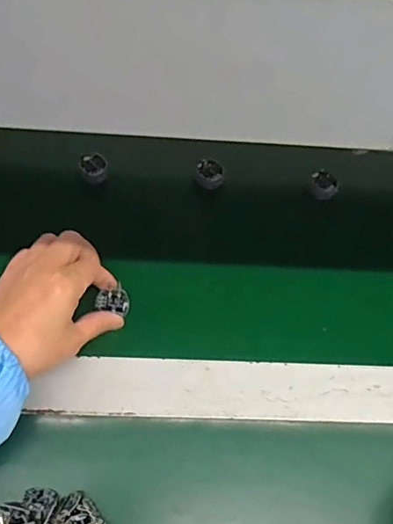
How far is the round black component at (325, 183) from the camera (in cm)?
48.9
